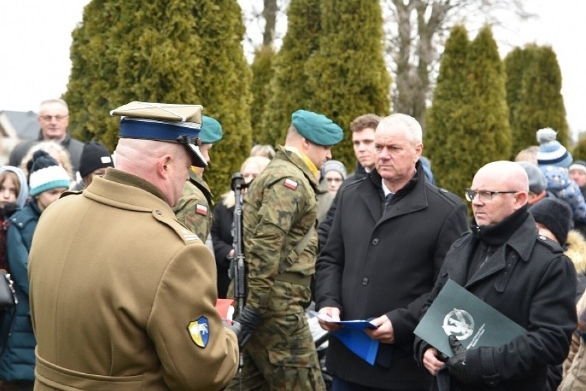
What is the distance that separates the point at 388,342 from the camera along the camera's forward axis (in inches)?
195

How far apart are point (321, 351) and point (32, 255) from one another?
4.12m

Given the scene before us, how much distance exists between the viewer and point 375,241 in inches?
202

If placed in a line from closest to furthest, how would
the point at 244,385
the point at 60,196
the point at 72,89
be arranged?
the point at 60,196 < the point at 244,385 < the point at 72,89

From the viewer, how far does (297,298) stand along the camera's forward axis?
582 cm

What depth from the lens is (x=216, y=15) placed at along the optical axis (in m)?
8.85

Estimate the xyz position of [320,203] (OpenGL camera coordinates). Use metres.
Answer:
(0.30, -0.08, -8.91)

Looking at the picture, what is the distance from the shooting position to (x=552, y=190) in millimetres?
7512

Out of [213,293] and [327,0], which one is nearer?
[213,293]

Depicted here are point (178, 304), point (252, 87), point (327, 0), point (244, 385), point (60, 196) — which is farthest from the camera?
point (252, 87)

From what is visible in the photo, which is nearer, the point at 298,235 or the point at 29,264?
the point at 29,264

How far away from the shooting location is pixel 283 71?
1288 centimetres

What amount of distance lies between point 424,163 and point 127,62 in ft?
10.8

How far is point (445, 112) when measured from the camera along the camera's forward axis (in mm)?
17219

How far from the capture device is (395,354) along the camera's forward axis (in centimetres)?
504

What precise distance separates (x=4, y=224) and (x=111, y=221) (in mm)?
3194

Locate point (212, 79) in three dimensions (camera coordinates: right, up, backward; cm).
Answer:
(-87, 126, -889)

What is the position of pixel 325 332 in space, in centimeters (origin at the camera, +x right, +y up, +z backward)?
(28, -117, -698)

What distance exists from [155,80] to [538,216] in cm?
462

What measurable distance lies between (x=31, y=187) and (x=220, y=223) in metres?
2.86

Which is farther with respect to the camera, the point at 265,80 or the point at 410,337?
the point at 265,80

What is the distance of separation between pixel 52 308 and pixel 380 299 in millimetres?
2556

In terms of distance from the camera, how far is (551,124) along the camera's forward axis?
21.4 metres
